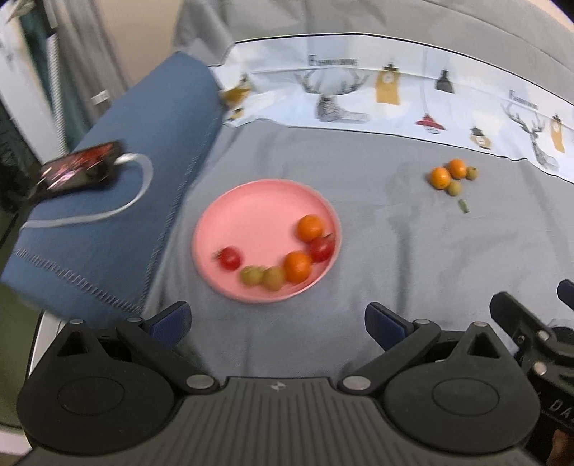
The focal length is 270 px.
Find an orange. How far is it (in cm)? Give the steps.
Position in the image: (297, 262)
Endpoints: (297, 251), (297, 283)
Apparent span = 283 - 251 = 32 px
Real span ≈ 4.0 cm
Distance = focal length * real span / apparent span = 270 * 4.0 / 32 = 33.8 cm
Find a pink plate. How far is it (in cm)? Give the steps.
Position in the image: (255, 217)
Endpoints: (197, 269), (335, 211)
Apparent span = sqrt((335 - 197)^2 + (269 - 211)^2) = 150 px
Real span ≈ 20.2 cm
Distance = focal length * real span / apparent span = 270 * 20.2 / 150 = 36.4 cm
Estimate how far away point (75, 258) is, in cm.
21.8
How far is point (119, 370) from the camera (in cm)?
5.7
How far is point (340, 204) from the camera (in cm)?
40.7
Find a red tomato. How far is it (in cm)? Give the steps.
Position in the image: (321, 248)
Endpoints: (309, 252), (334, 245)
Apparent span = sqrt((334 - 309)^2 + (252 - 245)^2) = 26 px
Real span ≈ 3.4 cm
Distance = focal length * real span / apparent span = 270 * 3.4 / 26 = 35.3 cm
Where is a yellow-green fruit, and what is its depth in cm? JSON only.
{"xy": [455, 186], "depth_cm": 39.1}
